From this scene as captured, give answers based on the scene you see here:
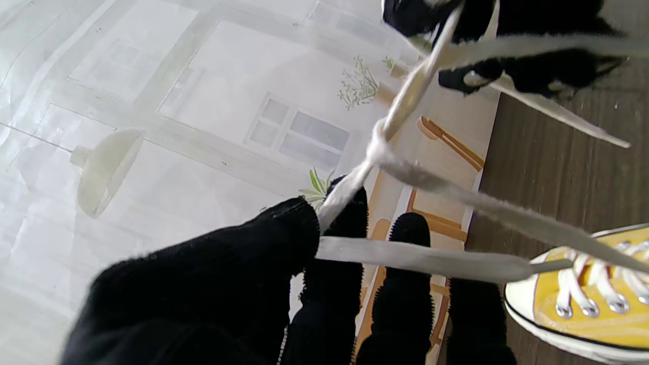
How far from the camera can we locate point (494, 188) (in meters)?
0.400

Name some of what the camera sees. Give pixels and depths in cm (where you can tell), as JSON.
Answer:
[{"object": "lace", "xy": [378, 144]}, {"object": "shoe", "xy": [590, 301], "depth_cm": 15.2}]

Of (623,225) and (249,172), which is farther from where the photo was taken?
(249,172)

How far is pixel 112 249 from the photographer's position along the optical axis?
0.371 m

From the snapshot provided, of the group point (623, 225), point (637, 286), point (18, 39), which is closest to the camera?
point (637, 286)

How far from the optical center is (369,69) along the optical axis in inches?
19.05

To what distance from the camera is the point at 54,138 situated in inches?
16.25

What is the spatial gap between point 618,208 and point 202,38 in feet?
1.856

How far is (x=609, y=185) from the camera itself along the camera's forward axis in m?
0.247

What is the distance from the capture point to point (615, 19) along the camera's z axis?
32.8 cm

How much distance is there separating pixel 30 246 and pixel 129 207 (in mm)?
142

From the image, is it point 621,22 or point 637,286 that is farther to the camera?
point 621,22

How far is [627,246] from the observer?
153 millimetres

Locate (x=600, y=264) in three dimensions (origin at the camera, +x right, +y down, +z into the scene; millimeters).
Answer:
(150, 44, 154)

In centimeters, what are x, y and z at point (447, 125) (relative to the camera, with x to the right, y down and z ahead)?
(20.8, -9.6, 49.1)

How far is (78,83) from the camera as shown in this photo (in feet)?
1.445

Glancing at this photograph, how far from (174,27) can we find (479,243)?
57.9cm

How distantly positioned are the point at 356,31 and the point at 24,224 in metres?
0.587
